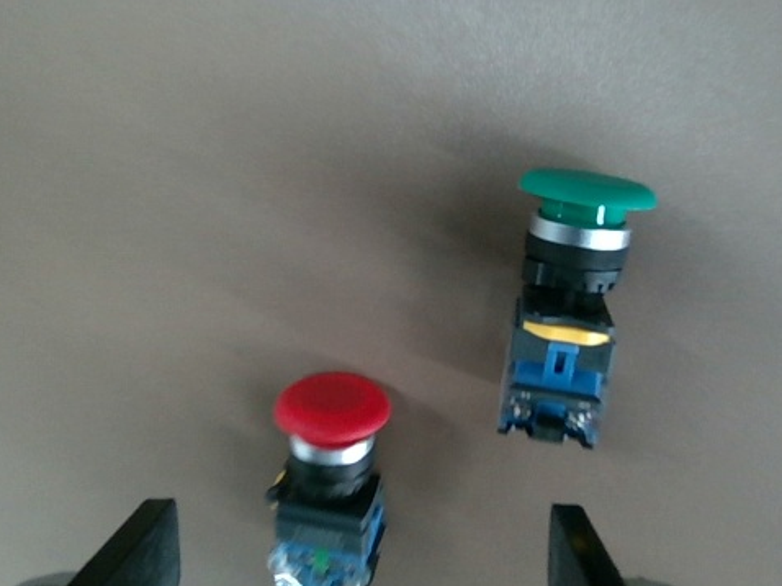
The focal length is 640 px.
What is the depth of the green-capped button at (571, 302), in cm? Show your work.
Physical size ~ 7.9 cm
Edge pixels: (552, 443), (590, 172)
Apparent size = sqrt((590 - 552)**2 + (443 - 172)**2) = 274 px
Depth = focal length * physical size / apparent size = 640 * 7.9 / 274 = 18.5 cm
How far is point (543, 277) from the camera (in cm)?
18.0
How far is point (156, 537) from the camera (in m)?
0.136
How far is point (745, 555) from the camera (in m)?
0.225
